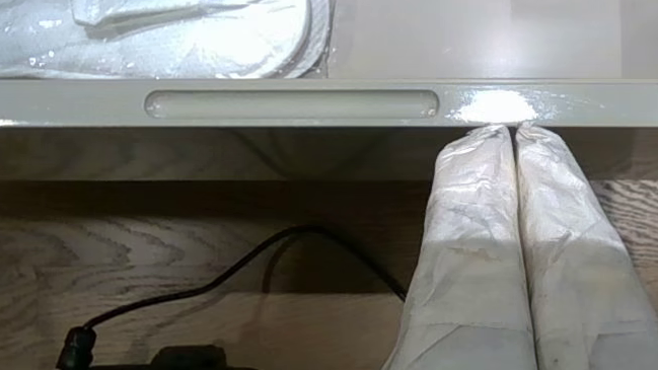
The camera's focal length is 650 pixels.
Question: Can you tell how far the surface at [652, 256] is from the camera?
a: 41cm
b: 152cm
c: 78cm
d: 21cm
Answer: c: 78cm

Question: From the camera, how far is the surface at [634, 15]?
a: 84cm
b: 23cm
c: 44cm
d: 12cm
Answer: c: 44cm

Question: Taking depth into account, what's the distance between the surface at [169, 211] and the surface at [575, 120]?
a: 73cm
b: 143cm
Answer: a: 73cm

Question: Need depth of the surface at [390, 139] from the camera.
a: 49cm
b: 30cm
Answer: b: 30cm

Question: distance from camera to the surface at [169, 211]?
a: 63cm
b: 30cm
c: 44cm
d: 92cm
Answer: d: 92cm

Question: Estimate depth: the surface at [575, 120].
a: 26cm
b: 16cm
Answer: a: 26cm

